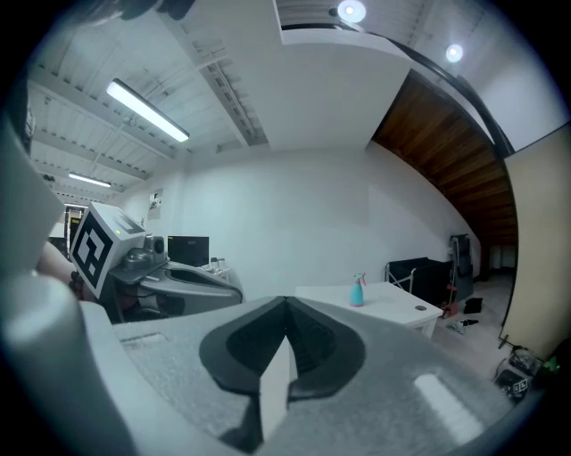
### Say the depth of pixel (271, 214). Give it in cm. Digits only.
180

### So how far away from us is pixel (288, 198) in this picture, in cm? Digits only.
178

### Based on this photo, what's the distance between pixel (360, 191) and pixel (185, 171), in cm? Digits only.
294

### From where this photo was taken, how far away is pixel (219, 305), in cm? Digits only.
11

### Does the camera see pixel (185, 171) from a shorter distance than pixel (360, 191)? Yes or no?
No

